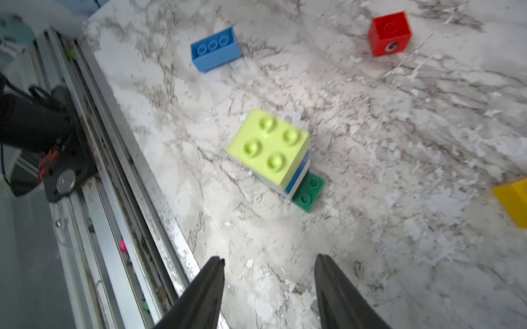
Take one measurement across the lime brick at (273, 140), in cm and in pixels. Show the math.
Actual span ≈ 3.2 cm
Endpoints: (254, 171), (285, 121)
Apparent span = √((285 − 254)² + (171 − 121)²) = 59 px
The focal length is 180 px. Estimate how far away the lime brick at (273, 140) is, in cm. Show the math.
Depth = focal length × actual span / apparent span = 180 × 3.2 / 59 = 9.8 cm
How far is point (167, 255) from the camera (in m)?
0.220
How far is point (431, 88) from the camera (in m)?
0.188
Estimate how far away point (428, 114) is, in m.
0.182
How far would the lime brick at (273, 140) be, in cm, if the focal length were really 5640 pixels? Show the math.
Depth = focal length × actual span / apparent span = 5640 × 3.2 / 59 = 305.9 cm
